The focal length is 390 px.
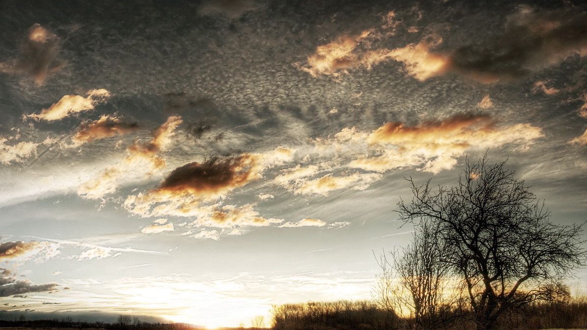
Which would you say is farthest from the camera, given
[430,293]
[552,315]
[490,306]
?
[552,315]

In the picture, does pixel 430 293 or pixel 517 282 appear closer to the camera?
pixel 430 293

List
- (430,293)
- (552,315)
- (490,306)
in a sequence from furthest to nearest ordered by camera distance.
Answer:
1. (552,315)
2. (490,306)
3. (430,293)

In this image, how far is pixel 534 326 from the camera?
4161 cm

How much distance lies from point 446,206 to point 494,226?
1981 millimetres

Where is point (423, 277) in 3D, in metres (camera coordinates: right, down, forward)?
(3.60, 3.12, 10.64)

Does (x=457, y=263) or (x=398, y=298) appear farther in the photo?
(x=457, y=263)

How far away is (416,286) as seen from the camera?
1075cm

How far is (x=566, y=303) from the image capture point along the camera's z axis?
16.6 m

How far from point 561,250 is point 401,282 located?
8589mm

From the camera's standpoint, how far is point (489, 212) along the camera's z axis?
49.8 ft

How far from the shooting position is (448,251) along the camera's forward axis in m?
14.1

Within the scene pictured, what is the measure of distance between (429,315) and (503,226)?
6596mm

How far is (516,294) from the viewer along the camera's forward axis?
1489 cm

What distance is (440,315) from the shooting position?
1047cm

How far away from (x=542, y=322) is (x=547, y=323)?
0.88m

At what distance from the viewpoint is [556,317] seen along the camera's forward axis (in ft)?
135

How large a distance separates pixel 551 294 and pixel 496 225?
11.7ft

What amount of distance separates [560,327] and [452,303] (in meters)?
41.6

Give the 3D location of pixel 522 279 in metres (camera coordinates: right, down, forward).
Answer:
(9.03, 4.53, 15.12)

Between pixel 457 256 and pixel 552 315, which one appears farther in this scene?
pixel 552 315

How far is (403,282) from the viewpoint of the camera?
1104 centimetres

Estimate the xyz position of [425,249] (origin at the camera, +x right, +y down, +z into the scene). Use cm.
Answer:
(370, 237, 1079)
